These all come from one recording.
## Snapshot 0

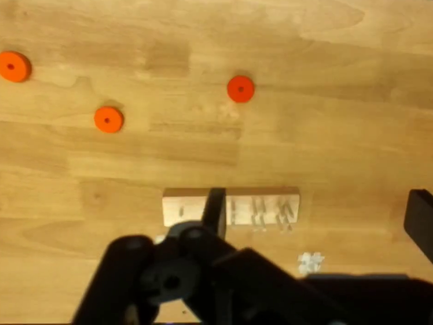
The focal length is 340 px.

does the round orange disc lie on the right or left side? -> left
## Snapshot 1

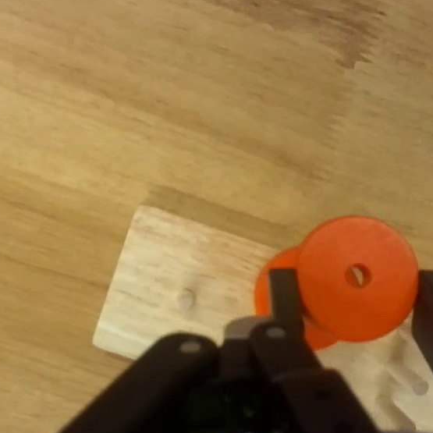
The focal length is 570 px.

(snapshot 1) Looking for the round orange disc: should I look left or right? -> right
